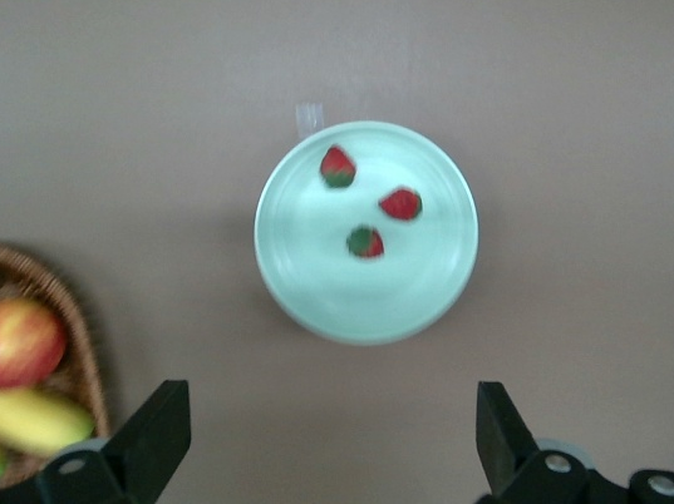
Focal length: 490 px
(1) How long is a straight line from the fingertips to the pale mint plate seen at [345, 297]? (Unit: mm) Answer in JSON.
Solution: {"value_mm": 290}
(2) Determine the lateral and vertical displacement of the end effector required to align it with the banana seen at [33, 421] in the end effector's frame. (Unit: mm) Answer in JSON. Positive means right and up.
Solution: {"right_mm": -275, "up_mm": -142}
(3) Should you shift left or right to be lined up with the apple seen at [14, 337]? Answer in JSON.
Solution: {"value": "left"}
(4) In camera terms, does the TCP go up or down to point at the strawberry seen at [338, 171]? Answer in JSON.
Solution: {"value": "up"}
